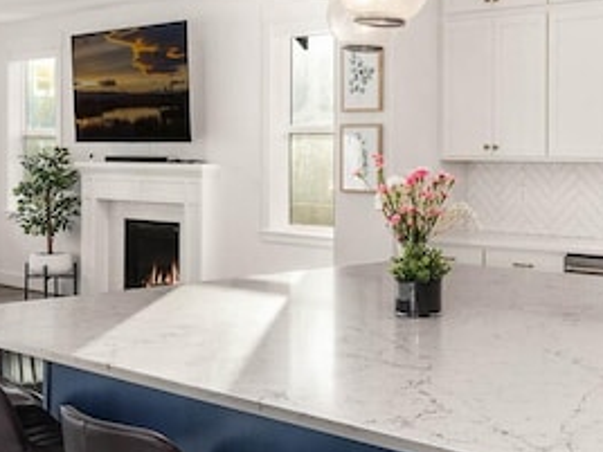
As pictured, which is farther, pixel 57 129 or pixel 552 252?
pixel 57 129

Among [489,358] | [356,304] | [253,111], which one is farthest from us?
[253,111]

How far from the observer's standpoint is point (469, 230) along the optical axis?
6.33 m

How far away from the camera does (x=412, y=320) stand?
3160 mm

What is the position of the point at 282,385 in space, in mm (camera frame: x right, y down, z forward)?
(-40, 334, 2199)

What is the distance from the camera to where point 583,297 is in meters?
3.64

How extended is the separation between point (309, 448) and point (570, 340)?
82cm

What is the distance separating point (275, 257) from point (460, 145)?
7.12ft

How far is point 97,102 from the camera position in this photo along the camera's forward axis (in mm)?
9445

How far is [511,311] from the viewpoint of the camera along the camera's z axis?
11.0 ft

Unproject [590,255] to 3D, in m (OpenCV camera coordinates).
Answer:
(1.53, 0.15, 5.56)

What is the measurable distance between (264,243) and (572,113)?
3.01 metres

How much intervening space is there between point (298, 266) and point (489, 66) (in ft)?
7.75

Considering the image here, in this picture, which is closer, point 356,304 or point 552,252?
point 356,304

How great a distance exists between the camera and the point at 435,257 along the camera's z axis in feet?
10.6

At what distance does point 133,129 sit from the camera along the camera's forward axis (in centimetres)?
911

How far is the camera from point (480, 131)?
633 cm

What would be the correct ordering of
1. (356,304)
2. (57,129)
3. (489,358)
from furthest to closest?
(57,129) → (356,304) → (489,358)

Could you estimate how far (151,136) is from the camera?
353 inches

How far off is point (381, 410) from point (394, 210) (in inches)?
53.3

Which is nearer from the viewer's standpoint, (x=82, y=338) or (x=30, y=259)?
(x=82, y=338)

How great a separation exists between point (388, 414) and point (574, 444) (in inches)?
14.5

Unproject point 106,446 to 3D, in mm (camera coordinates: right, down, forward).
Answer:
(-406, 461, 2204)
